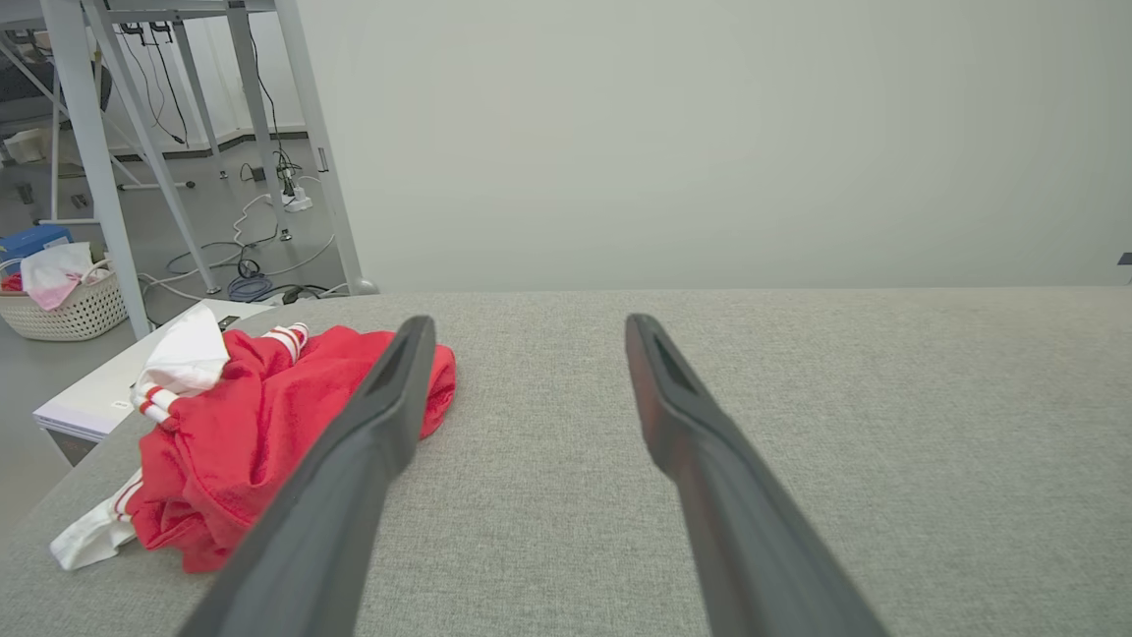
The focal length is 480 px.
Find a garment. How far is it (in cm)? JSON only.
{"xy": [232, 438], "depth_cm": 22.1}
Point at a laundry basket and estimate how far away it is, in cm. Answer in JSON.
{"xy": [88, 316], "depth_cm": 110.7}
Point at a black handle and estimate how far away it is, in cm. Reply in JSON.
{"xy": [791, 615], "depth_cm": 5.1}
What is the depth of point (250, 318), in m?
0.510
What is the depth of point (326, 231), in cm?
169.2
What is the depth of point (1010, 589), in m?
0.205
